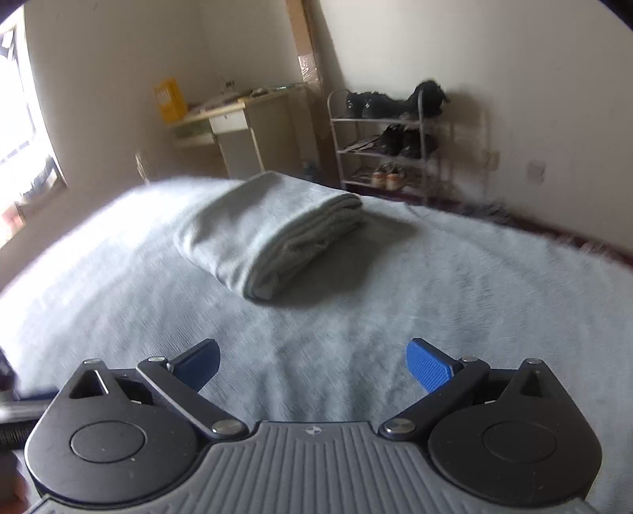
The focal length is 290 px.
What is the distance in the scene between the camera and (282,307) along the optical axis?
0.34 m

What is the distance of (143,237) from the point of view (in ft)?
1.94

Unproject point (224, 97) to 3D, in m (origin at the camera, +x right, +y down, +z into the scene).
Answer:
(-0.507, -0.999, 1.425)

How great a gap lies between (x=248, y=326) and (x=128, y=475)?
0.944 feet

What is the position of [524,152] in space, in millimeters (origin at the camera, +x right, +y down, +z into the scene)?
(881, -503, 937)

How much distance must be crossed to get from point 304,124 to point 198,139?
58.4 centimetres

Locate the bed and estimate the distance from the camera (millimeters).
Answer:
(455, 285), 316 millimeters

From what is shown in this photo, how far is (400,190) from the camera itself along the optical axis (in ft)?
4.09

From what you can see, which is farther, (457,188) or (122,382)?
(457,188)

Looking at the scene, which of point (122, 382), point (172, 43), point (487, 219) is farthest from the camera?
point (172, 43)

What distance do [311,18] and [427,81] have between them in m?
0.70

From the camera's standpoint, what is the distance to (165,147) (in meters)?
1.56

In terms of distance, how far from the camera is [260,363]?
281 millimetres

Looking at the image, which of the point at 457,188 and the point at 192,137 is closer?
the point at 457,188

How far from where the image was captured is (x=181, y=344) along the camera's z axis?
31.6 centimetres

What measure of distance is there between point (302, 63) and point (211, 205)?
119.2 centimetres

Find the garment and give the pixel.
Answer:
(273, 229)

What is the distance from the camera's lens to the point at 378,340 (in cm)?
28.0

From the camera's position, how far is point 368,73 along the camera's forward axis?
3.728 ft
